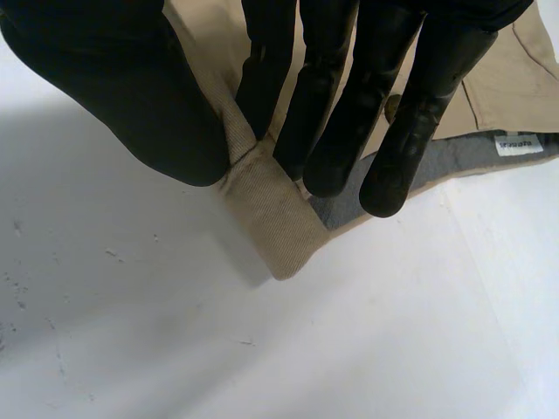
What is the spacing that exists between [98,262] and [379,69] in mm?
123

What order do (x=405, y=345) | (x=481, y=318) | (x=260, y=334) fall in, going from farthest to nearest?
(x=481, y=318) > (x=405, y=345) > (x=260, y=334)

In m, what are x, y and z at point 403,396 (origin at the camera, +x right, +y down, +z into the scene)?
(0.067, 0.101, 0.181)

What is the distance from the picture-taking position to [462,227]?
0.23 metres

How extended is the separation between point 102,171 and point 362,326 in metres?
0.14

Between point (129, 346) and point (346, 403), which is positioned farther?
point (346, 403)

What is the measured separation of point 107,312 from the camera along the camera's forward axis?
128 mm

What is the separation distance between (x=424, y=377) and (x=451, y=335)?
1.30 inches

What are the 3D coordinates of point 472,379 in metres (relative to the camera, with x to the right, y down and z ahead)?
(0.120, 0.106, 0.209)

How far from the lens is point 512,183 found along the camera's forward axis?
274mm

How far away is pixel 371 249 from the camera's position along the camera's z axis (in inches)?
7.43

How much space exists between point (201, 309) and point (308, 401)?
6.6 cm

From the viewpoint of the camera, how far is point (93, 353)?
123mm

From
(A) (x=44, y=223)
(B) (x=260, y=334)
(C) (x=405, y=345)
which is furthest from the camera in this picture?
(C) (x=405, y=345)

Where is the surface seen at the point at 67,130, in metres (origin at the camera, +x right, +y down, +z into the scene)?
(-0.081, -0.030, 0.132)

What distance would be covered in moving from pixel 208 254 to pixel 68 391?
0.07 metres

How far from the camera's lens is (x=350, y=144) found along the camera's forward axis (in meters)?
0.12

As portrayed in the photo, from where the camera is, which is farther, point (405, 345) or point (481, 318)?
point (481, 318)

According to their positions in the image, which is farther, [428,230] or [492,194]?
[492,194]

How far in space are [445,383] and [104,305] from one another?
188 mm

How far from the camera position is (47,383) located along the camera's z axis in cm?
11.6

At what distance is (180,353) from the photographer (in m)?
0.14

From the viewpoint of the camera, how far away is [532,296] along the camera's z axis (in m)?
0.26
